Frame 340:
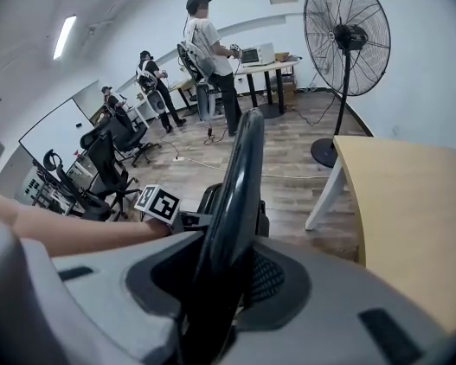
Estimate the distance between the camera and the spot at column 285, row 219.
about 981mm
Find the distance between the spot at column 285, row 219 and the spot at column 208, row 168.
about 1014mm
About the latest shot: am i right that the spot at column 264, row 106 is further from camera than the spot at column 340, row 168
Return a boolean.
true
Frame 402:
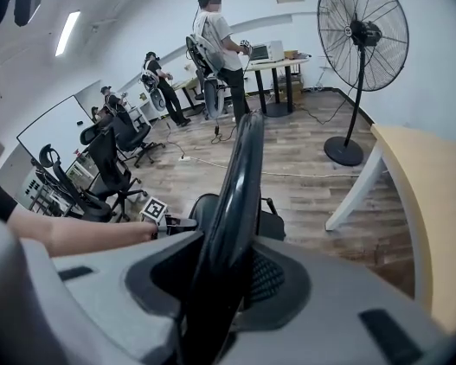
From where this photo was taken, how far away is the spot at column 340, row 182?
about 939mm
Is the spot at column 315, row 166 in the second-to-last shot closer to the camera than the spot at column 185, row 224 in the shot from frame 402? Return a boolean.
false
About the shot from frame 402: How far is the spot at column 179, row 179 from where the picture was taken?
about 1546mm
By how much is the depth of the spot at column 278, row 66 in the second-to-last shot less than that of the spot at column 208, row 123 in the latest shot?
1130mm
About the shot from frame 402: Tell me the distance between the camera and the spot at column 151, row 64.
about 1629mm
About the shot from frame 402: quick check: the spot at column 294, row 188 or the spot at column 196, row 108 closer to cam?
the spot at column 294, row 188
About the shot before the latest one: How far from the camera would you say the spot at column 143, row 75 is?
about 1622mm
